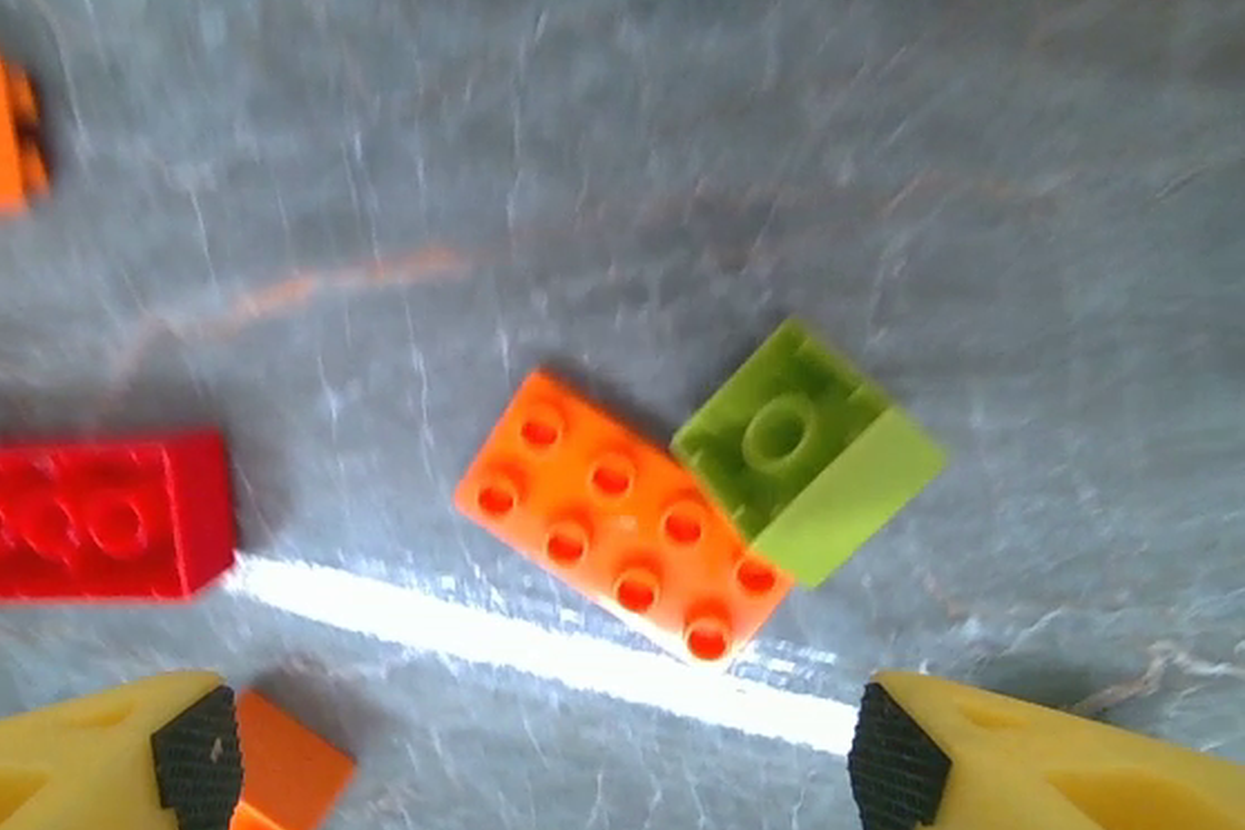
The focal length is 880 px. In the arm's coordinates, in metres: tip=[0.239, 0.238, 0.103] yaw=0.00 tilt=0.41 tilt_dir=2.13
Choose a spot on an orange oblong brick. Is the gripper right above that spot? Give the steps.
Orange oblong brick: pixel (623, 514)
Going straight down, the gripper lands at: (631, 523)
Gap right in the image ≈ -0.002 m
Gap up in the image ≈ 0.002 m
Image right, in the arm's axes = (cos(yaw), sin(yaw)) = (cos(0.00), sin(0.00)) = (1.000, 0.000)
Image up, in the arm's axes = (-sin(yaw), cos(yaw)) = (0.000, 1.000)
Move = gap right · image right + gap up · image up = -0.002 · (1.000, 0.000) + 0.002 · (0.000, 1.000) = (-0.002, 0.002) m
Target = tip + move = (0.239, 0.238) + (-0.002, 0.002) = (0.237, 0.240) m
Length of the move = √((-0.002)² + 0.002²) = 0.003 m
Lined up (within 0.02 m)? 0.003 < 0.02, so yes
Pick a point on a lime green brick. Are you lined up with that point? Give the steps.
Lime green brick: pixel (813, 447)
Going straight down, the gripper lands at: (631, 523)
Gap right in the image ≈ 0.031 m
Gap up in the image ≈ 0.019 m
Image right, in the arm's axes = (cos(yaw), sin(yaw)) = (cos(0.00), sin(0.00)) = (1.000, 0.000)
Image up, in the arm's axes = (-sin(yaw), cos(yaw)) = (0.000, 1.000)
Move = gap right · image right + gap up · image up = 0.031 · (1.000, 0.000) + 0.019 · (0.000, 1.000) = (0.031, 0.019) m
Target = tip + move = (0.239, 0.238) + (0.031, 0.019) = (0.270, 0.257) m
Length of the move = √(0.031² + 0.019²) = 0.036 m
Lined up (within 0.02 m)? 0.036 ≥ 0.02, so no
